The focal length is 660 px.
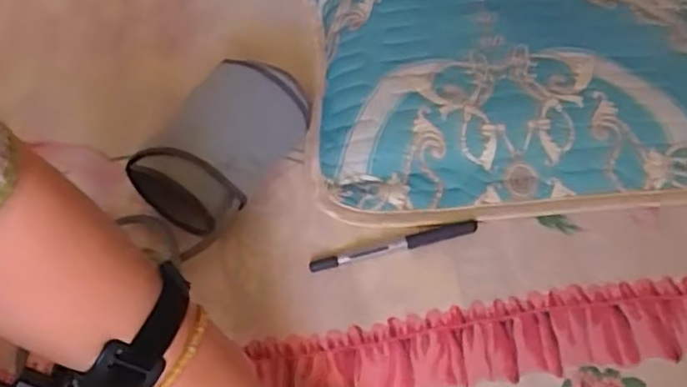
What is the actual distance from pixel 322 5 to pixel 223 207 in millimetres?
266

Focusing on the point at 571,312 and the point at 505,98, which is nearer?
the point at 571,312

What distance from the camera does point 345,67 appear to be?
60.7cm

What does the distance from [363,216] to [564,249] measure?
6.24 inches

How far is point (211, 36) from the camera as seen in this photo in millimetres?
666

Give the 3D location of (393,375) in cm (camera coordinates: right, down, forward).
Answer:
(3.6, 13.0, 47.4)

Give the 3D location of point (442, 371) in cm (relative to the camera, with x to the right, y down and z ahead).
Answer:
(7.0, 12.7, 47.0)

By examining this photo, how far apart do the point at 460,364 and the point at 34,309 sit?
0.285 metres

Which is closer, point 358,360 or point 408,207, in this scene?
point 358,360

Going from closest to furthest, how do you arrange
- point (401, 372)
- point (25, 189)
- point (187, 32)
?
point (25, 189), point (401, 372), point (187, 32)

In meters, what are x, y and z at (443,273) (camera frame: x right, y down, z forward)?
(0.076, 0.061, 0.506)

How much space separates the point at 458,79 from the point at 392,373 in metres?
0.256

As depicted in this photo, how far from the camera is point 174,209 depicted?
545mm

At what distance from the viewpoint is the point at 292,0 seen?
698 mm

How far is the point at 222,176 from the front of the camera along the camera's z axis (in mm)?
505

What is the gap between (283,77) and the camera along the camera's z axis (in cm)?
55.1

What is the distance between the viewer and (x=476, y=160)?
54.6 centimetres

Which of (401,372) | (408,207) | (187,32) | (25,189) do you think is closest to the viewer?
(25,189)

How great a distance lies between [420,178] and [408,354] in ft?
0.487

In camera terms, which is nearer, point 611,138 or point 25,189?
point 25,189

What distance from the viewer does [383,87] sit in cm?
58.0

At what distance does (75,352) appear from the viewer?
34.2cm

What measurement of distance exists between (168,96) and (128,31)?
0.113m
